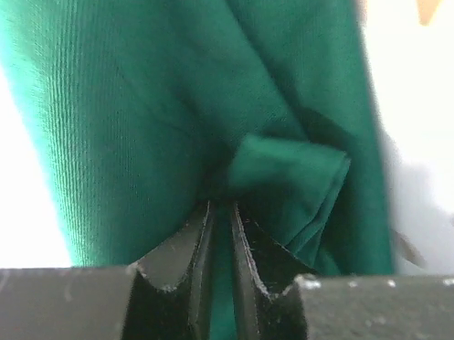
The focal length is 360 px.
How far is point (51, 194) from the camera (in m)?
0.105
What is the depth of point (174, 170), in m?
0.117
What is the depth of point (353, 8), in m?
0.086
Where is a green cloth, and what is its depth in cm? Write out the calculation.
Location: (184, 71)
Endpoints: (18, 106), (370, 106)
Size in the image = 370 − 18 = 352 px
True size ≈ 9.5 cm
Depth = focal length × true size / size in the image = 360 × 9.5 / 352 = 9.7 cm
